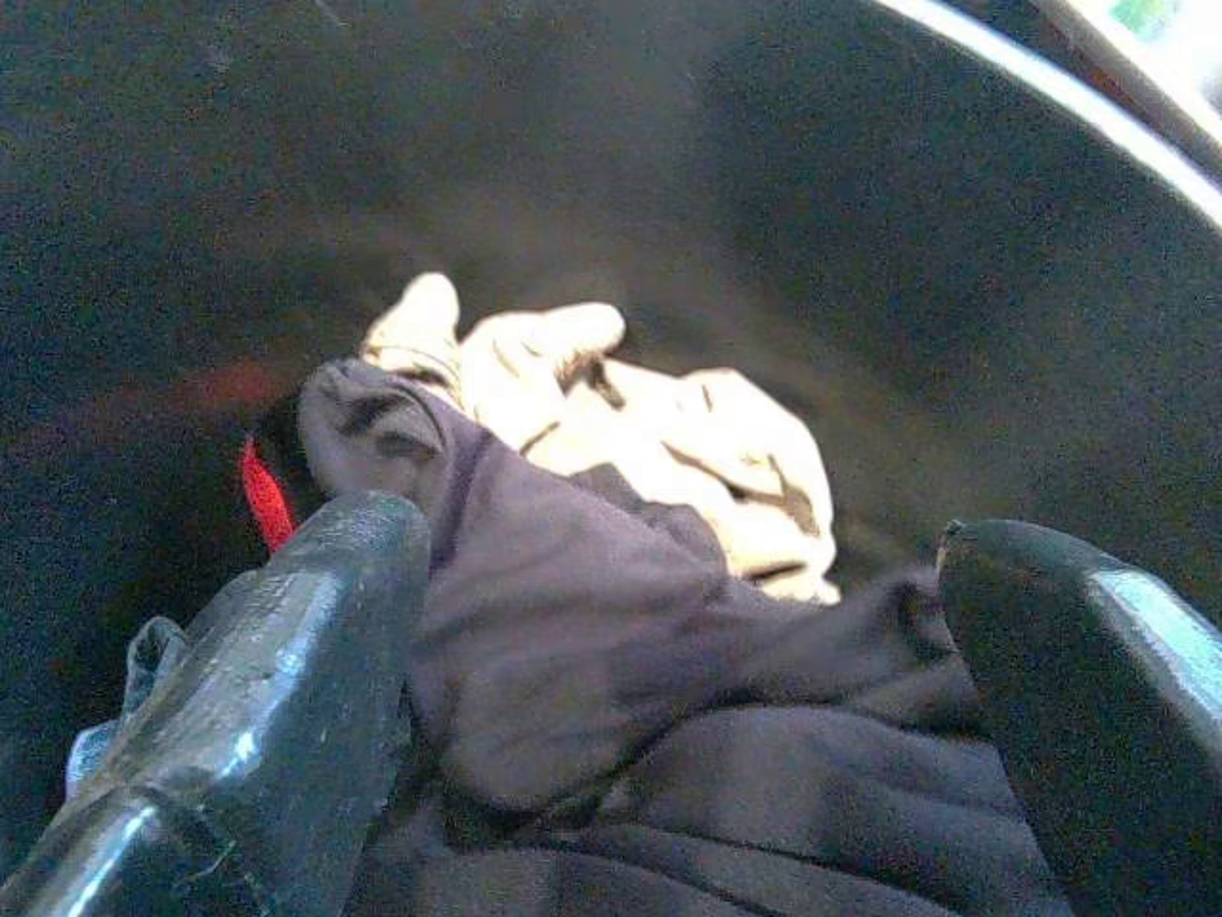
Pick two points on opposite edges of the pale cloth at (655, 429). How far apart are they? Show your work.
True size ≈ 18.0 cm
Edge pixels: (406, 291), (829, 525)
Size in pixels = √((829 - 406)² + (525 - 291)²) = 483 px
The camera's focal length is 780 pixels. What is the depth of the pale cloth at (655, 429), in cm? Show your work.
Distance from the camera = focal length × true size / size in pixels = 780 × 18.0 / 483 = 29.1 cm
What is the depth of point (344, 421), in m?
0.228
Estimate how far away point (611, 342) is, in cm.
32.3
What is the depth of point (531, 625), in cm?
21.2
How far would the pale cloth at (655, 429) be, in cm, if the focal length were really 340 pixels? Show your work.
Distance from the camera = focal length × true size / size in pixels = 340 × 18.0 / 483 = 12.7 cm
